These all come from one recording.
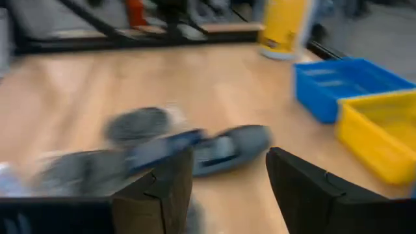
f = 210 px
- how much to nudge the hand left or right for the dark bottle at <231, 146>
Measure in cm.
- right by 1.4 centimeters
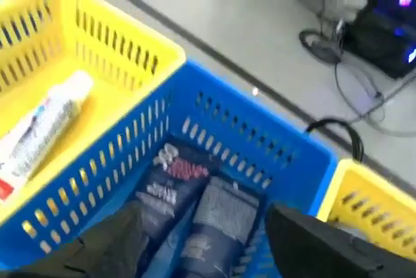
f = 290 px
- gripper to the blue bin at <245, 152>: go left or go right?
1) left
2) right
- 2
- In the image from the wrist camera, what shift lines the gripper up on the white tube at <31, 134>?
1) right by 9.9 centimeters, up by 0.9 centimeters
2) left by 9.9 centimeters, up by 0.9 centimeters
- 2
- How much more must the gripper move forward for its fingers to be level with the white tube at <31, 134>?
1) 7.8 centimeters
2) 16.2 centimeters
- 1
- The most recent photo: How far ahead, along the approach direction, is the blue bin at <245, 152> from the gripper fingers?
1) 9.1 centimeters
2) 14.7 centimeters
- 1
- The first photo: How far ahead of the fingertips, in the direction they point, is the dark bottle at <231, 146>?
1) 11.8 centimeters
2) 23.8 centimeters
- 1
